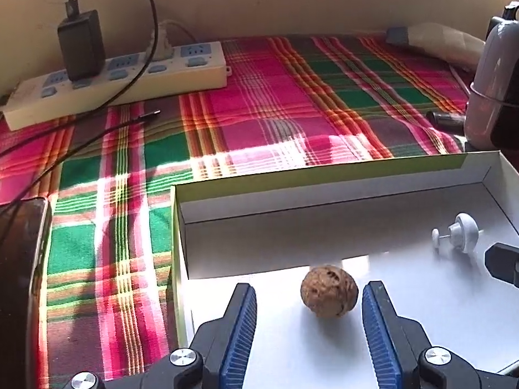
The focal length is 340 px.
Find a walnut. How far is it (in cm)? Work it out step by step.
Location: (329, 291)
Endpoints: (308, 271), (350, 310)
Apparent span = √((350 - 308)² + (310 - 271)²) = 57 px
Real span ≈ 2.9 cm
Distance from the camera = focal length · real span / apparent span = 340 · 2.9 / 57 = 17.3 cm
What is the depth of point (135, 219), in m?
0.204
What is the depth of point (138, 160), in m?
0.243
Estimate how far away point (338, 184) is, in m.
0.216
